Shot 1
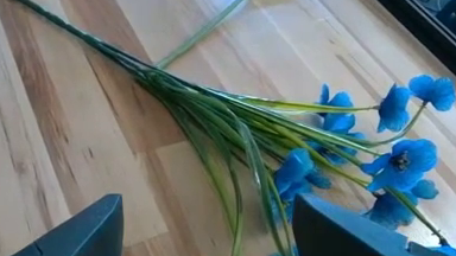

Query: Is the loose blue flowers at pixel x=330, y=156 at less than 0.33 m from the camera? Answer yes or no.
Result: Yes.
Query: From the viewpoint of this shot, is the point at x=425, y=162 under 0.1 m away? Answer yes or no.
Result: No.
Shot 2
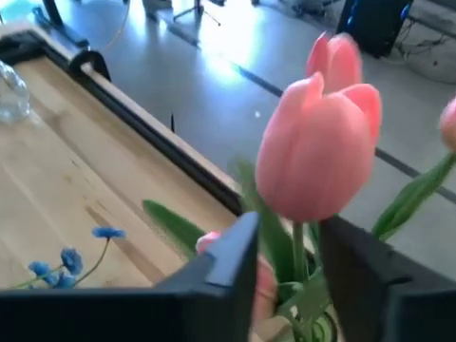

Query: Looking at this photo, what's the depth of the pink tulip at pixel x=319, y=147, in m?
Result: 0.078
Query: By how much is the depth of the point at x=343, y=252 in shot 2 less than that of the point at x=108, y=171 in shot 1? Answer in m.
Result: 0.125
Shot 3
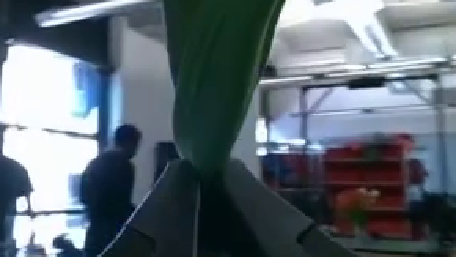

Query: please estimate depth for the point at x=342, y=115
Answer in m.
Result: 4.168
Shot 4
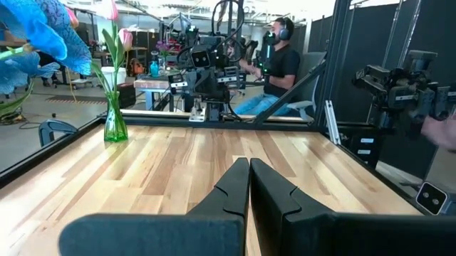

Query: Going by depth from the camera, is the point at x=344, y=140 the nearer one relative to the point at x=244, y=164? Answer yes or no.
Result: No.
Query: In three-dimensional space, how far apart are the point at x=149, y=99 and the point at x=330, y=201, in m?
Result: 1.656
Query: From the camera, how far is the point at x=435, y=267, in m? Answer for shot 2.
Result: 1.350
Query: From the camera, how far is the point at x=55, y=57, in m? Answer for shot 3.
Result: 4.550
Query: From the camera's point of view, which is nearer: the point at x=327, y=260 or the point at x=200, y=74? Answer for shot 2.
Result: point at x=327, y=260
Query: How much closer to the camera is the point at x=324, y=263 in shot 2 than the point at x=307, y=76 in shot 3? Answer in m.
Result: 4.122
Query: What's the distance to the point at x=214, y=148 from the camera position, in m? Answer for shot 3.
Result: 0.096
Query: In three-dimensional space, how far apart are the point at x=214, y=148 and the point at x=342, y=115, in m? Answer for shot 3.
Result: 4.168
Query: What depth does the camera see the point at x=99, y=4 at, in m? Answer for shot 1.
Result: 0.286
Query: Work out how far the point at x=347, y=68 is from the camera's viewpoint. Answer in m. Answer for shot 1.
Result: 0.363
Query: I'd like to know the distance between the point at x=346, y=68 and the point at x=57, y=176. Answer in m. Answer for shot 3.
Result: 2.684
